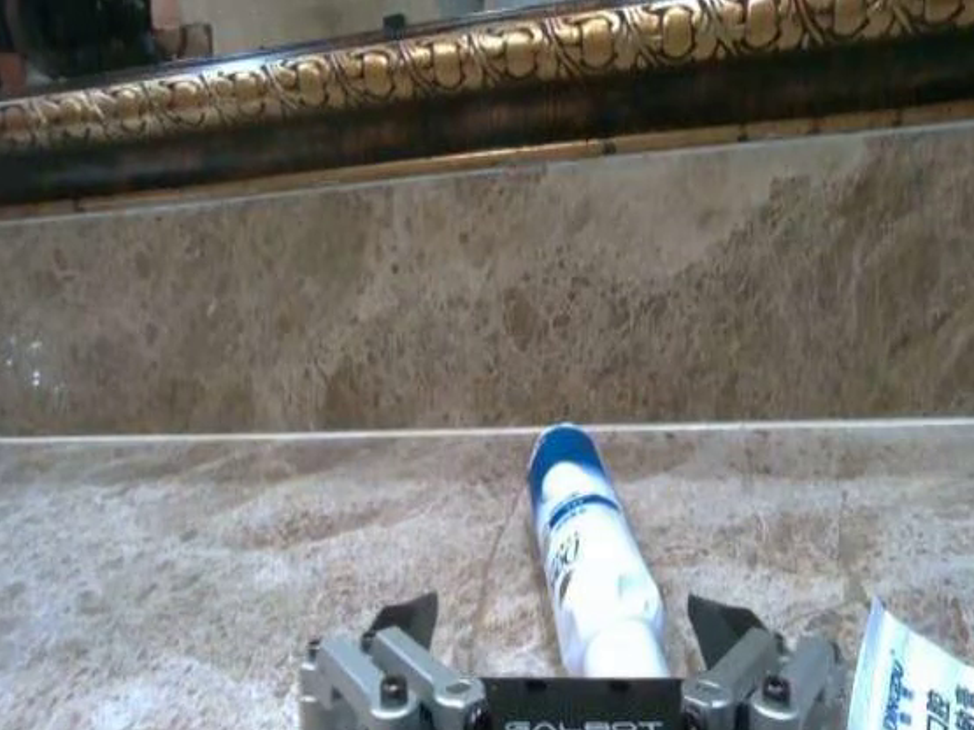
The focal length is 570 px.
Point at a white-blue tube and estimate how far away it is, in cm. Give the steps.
Pixel: (587, 555)
Edges: (540, 566), (638, 544)
Span in pixels = sqrt((638 - 540)^2 + (566 - 544)^2) = 100 px
Actual span ≈ 3.9 cm
Depth = focal length * actual span / span in pixels = 570 * 3.9 / 100 = 22.2 cm
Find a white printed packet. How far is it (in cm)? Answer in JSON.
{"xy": [967, 729], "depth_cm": 18.0}
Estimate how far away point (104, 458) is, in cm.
40.2
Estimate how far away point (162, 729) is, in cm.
22.0
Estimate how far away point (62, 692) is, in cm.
24.1
